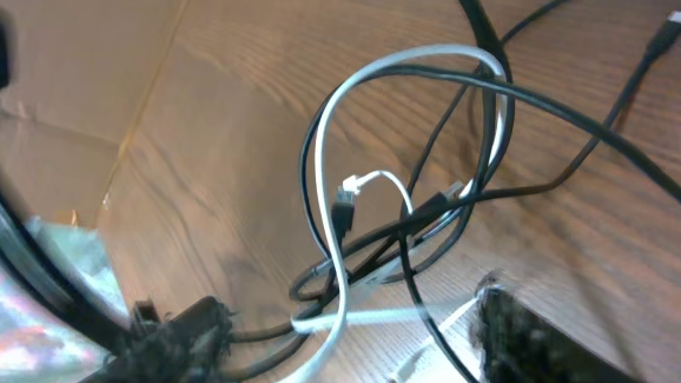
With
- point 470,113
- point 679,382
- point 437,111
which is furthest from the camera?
point 437,111

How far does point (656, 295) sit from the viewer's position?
21.5 cm

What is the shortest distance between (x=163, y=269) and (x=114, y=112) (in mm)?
399

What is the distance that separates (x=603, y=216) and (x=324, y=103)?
0.29 metres

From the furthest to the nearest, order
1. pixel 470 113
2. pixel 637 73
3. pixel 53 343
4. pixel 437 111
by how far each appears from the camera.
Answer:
pixel 53 343, pixel 437 111, pixel 470 113, pixel 637 73

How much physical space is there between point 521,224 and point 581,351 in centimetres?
21.7

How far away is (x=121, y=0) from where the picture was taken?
2.386ft

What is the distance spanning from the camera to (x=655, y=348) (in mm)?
211

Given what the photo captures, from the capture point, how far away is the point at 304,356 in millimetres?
380

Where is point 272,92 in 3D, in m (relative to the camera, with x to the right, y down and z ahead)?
(-0.090, -0.132, 0.511)

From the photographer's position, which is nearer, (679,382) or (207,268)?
(679,382)

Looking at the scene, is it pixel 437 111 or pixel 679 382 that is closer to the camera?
pixel 679 382

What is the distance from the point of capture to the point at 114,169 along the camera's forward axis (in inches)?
33.65

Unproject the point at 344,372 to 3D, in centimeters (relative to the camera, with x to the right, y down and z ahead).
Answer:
(0.4, 16.4, 34.3)

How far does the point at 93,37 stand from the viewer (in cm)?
72.6

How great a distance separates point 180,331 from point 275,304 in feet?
1.19

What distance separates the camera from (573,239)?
0.25 m

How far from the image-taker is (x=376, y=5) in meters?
0.41

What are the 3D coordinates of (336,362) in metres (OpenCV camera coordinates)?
(-0.004, 0.158, 0.352)

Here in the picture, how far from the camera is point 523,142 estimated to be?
28.2 cm

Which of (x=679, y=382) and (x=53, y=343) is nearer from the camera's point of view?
(x=679, y=382)

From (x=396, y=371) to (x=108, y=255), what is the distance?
70.6cm

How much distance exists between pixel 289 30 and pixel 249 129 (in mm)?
144
